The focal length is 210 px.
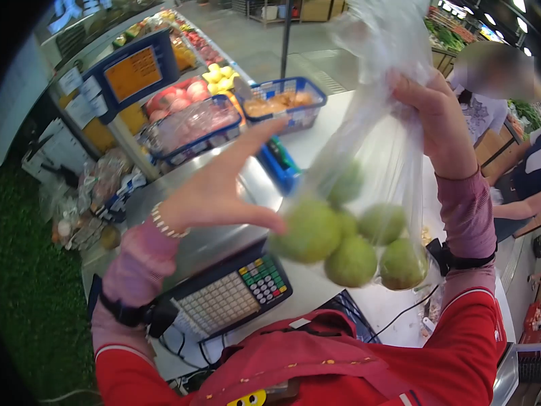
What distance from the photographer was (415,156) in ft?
0.588

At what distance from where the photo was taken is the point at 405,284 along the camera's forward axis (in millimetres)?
215

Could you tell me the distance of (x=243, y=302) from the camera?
0.421m

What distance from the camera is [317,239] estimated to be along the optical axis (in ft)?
0.730

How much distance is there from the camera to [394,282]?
22.4 cm

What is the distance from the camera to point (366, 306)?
0.478 metres

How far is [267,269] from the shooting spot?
16.72 inches

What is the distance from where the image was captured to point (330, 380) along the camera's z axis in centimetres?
14.8

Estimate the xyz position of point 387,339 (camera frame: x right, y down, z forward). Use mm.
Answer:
(318, 386, 422)

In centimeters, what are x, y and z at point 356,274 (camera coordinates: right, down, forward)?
(10.3, 8.6, 22.5)

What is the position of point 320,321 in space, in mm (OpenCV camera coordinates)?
(108, 266, 403)

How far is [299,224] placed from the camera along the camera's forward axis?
0.228m

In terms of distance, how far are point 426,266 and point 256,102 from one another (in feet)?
2.286
